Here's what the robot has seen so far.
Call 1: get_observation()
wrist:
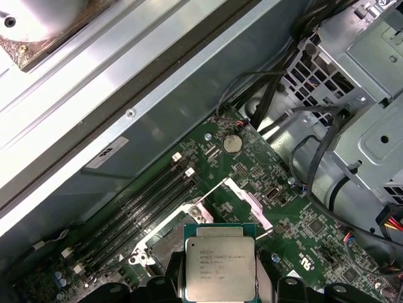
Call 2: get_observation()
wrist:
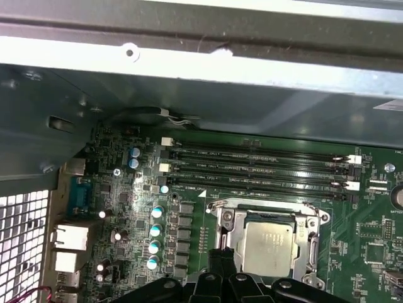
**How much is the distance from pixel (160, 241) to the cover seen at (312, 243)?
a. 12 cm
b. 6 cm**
a

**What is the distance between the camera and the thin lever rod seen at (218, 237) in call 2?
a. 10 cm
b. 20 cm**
b

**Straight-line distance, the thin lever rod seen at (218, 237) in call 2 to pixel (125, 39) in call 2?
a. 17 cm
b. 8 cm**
a

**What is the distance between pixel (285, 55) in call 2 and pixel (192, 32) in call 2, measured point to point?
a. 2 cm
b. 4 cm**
a

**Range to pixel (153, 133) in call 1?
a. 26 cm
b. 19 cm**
b

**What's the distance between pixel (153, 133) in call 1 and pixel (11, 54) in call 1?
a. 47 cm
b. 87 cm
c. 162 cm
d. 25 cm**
d

